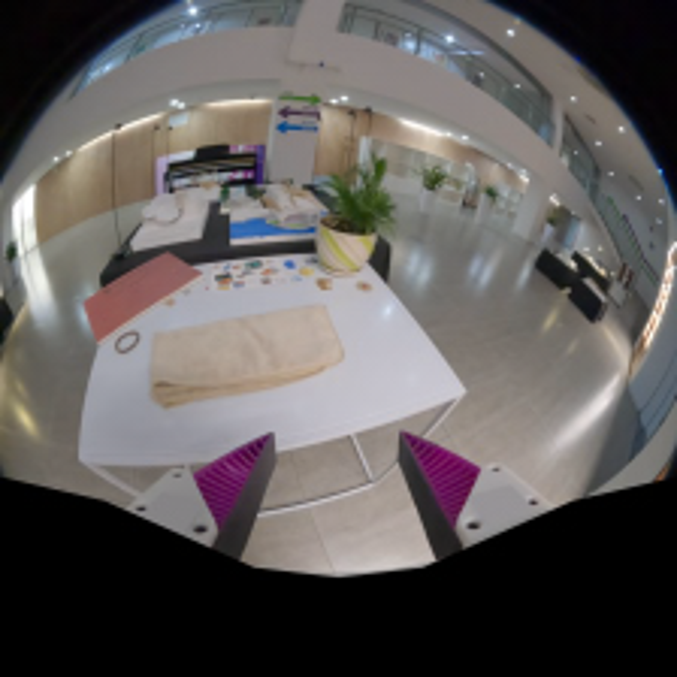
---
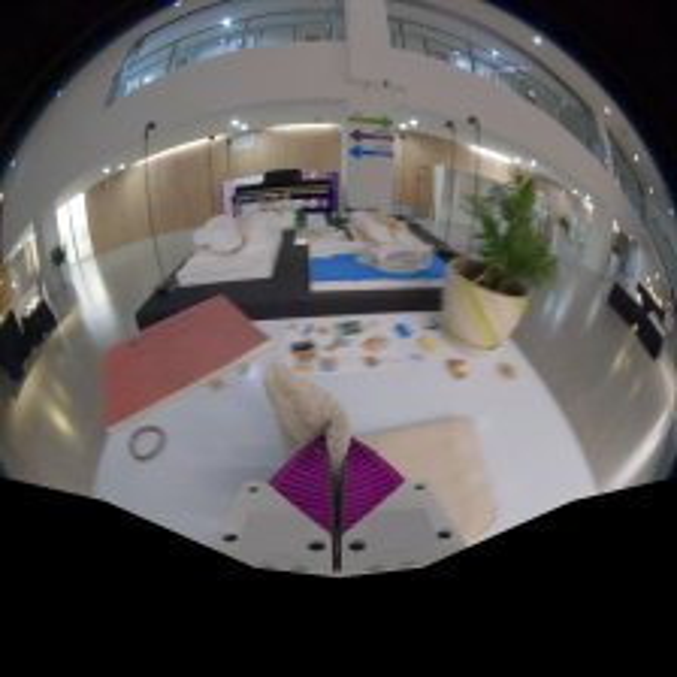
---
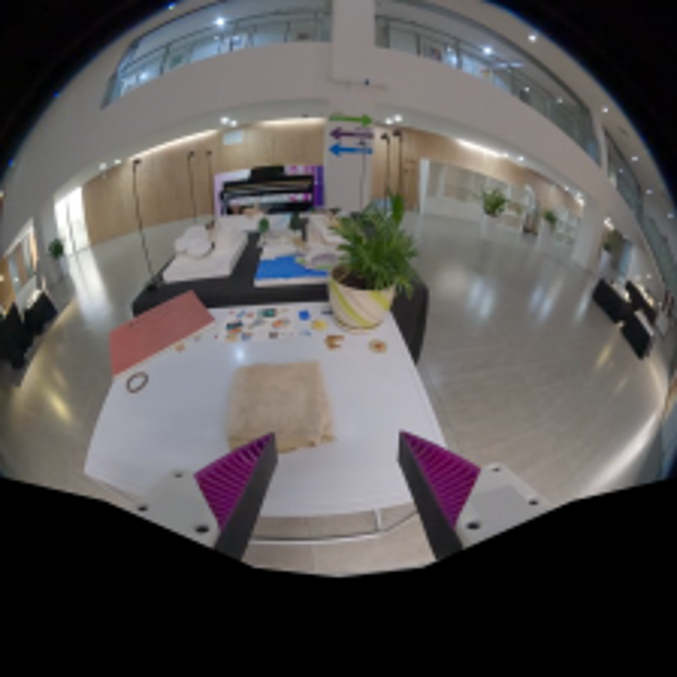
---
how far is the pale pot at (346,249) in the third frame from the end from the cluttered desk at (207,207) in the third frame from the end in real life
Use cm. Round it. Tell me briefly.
Somewhere around 93 cm.
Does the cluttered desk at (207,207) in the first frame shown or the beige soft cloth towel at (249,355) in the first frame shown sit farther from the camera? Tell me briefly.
The cluttered desk is farther.
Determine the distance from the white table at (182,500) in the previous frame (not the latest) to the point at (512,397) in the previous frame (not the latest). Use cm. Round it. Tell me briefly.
Approximately 55 cm.
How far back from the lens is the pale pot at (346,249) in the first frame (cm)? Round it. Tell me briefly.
I'd say 69 cm.
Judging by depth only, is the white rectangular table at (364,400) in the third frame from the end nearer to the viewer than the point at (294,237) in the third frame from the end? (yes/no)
yes
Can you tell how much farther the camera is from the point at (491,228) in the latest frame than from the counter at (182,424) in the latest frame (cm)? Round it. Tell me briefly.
Depth difference is 408 cm.
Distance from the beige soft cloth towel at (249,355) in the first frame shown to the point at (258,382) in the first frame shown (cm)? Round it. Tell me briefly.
Estimated: 6 cm.
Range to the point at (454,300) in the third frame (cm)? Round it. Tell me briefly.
Roughly 251 cm from the viewpoint.
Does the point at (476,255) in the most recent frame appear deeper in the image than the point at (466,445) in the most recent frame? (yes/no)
yes
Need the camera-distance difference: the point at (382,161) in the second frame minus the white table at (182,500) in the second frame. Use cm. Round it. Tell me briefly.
The point at (382,161) in the second frame is 260 cm farther back.
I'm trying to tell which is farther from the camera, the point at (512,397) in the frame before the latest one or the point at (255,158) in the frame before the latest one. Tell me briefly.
The point at (255,158) in the frame before the latest one is further away.
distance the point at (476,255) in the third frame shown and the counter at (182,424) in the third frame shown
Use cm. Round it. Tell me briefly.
I get 430 cm.
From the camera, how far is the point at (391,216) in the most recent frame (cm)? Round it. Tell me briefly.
62 cm, roughly.
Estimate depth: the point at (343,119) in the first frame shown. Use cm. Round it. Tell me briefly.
Depth: 438 cm.
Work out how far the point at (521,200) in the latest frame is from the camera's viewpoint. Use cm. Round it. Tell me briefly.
About 528 cm.
